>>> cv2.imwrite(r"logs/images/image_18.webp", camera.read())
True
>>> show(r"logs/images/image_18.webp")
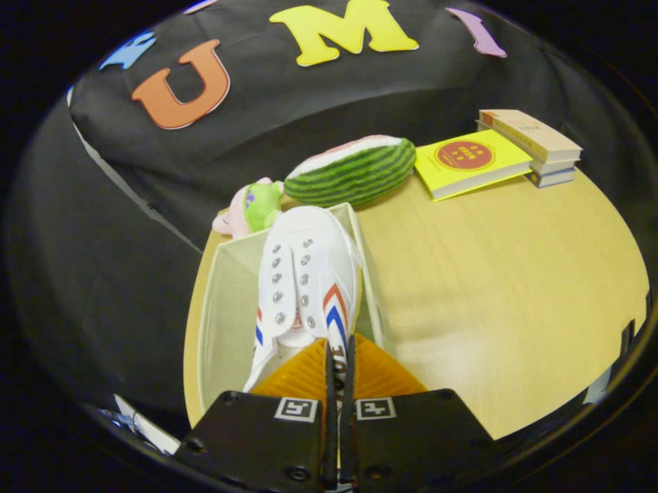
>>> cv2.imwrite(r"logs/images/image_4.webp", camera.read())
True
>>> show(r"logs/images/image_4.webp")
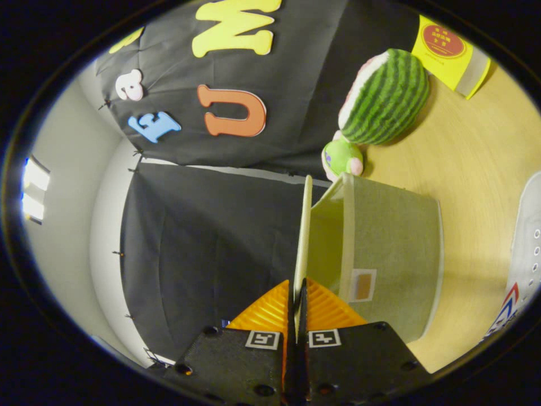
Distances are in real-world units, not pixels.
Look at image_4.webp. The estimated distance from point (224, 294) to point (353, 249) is 107 cm.
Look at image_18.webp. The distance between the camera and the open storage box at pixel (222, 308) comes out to 27 cm.
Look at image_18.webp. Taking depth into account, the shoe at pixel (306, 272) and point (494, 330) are 30 cm apart.
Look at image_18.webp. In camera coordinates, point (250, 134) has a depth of 59 cm.
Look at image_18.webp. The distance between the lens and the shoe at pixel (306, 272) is 16 cm.
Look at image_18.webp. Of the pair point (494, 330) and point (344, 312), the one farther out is point (494, 330).
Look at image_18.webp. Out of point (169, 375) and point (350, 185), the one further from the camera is point (169, 375).
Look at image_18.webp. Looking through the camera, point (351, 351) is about 12 cm away.
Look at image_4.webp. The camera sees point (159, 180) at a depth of 115 cm.
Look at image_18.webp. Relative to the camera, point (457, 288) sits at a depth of 31 cm.
